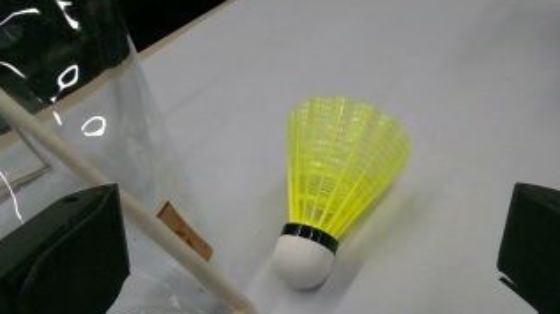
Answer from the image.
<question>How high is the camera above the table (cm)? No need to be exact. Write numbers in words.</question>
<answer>fourteen centimetres</answer>
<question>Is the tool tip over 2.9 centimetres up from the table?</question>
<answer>yes</answer>
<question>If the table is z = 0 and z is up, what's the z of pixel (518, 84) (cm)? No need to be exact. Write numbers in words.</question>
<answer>zero centimetres</answer>
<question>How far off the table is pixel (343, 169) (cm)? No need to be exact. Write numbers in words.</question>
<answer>four centimetres</answer>
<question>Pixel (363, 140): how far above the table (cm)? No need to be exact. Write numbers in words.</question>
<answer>four centimetres</answer>
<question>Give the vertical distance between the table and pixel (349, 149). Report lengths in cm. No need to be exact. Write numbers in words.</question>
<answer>four centimetres</answer>
